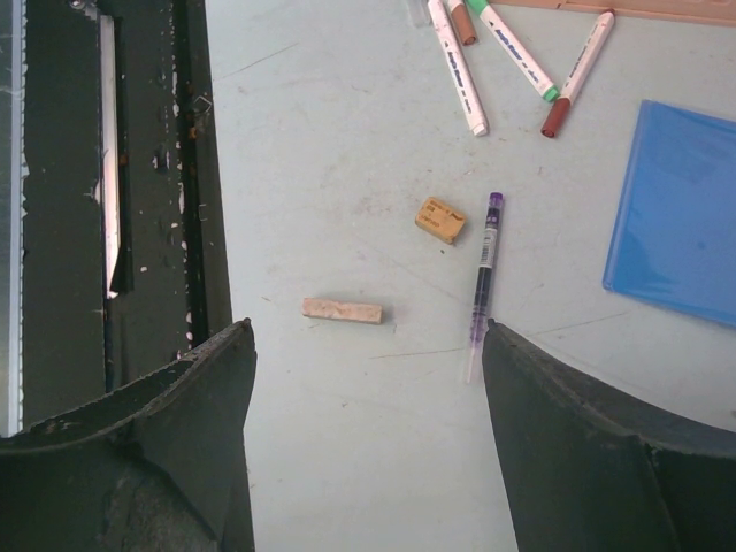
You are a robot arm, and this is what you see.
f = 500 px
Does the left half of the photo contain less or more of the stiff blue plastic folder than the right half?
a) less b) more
a
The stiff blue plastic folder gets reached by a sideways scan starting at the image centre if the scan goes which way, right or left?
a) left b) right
b
